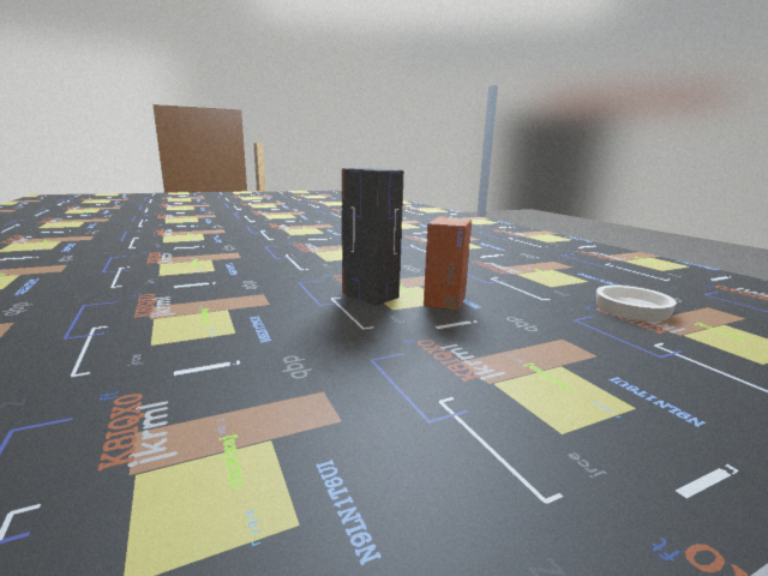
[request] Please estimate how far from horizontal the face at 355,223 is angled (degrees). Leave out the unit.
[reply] 90
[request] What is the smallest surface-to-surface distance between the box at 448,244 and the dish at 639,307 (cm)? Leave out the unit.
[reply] 9.8
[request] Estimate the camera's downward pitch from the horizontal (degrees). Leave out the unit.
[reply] 18
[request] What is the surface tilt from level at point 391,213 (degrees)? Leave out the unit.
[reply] 90
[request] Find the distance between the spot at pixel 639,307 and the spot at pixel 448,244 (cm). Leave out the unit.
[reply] 13.9
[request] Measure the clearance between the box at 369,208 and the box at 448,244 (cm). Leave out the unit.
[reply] 2.1
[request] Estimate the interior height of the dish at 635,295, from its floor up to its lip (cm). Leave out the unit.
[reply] 0.8
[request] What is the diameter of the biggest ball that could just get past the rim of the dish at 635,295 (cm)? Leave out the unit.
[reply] 4.4
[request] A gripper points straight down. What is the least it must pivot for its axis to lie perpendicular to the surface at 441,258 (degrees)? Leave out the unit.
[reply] 90
